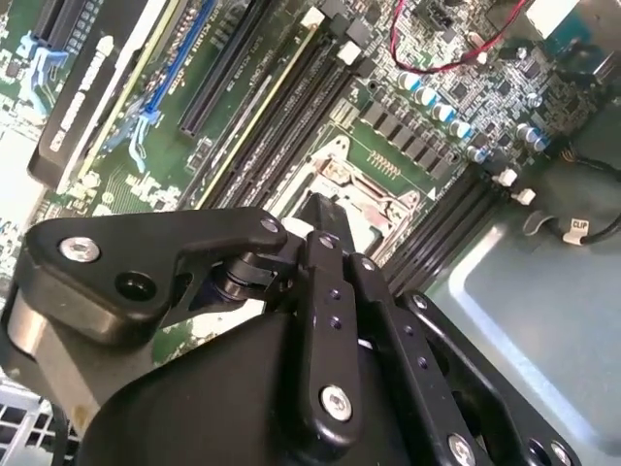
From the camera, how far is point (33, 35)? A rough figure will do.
15 cm
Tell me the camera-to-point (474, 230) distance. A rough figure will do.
24 cm
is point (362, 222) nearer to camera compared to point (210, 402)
No
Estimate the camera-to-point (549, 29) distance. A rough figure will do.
16 cm
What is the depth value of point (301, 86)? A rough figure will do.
18 cm
